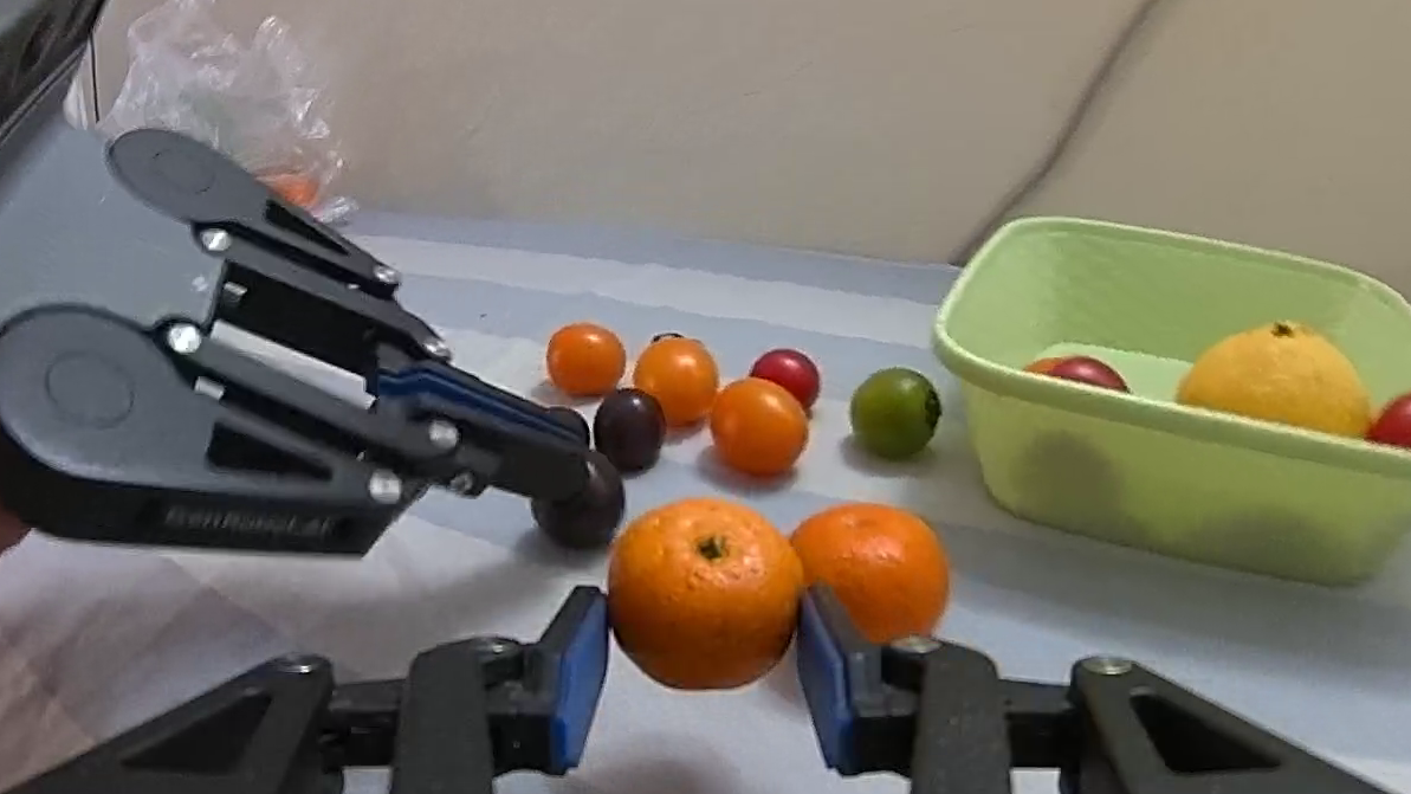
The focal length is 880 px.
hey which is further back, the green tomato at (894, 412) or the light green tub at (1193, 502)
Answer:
It would be the green tomato.
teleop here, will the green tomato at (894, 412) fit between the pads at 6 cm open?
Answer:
Yes
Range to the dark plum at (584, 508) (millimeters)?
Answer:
Looks like 245 mm.
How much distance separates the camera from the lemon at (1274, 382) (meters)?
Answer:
About 0.208 m from the camera.
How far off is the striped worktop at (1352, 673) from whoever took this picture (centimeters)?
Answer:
About 17.8 cm from the camera.
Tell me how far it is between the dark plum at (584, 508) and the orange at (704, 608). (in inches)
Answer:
About 4.5 in, straight-line.
